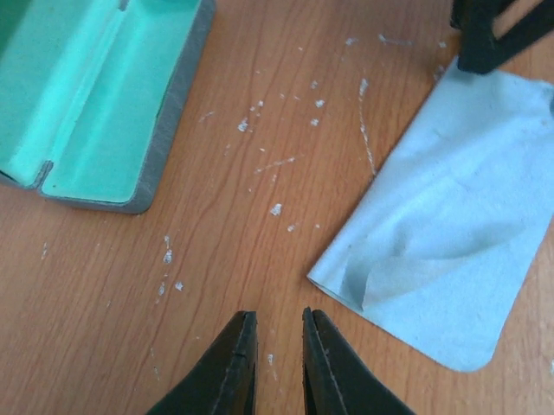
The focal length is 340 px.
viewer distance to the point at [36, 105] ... 7.4 in
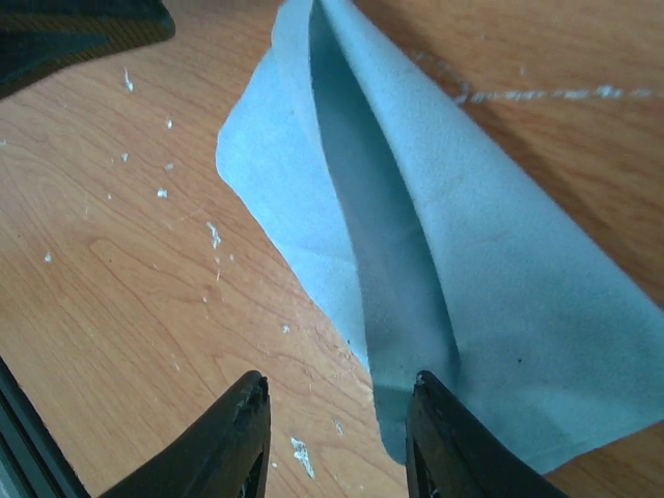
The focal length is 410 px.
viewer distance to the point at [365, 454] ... 4.7 in
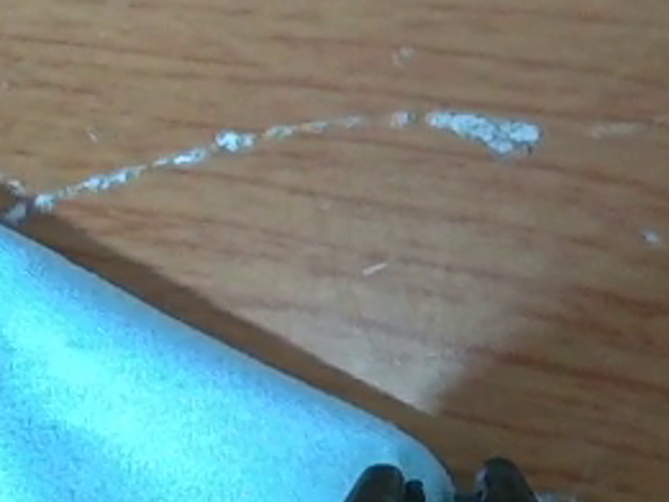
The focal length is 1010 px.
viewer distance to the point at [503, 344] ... 3.7 in
